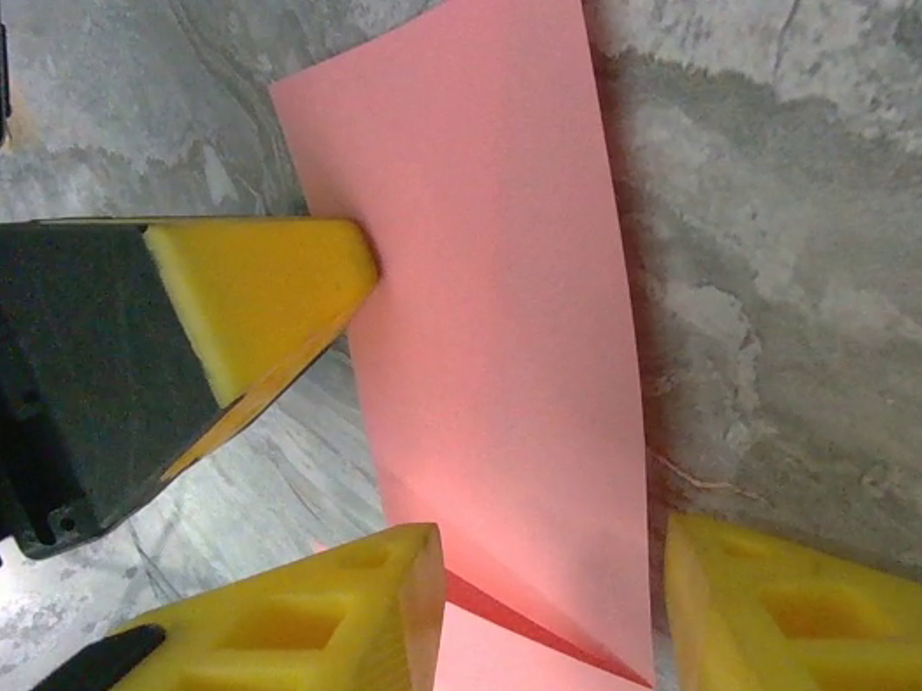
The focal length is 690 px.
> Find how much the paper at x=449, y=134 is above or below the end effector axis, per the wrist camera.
0.047m up
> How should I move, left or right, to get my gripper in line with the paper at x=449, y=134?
left
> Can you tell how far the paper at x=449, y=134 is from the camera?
0.112m
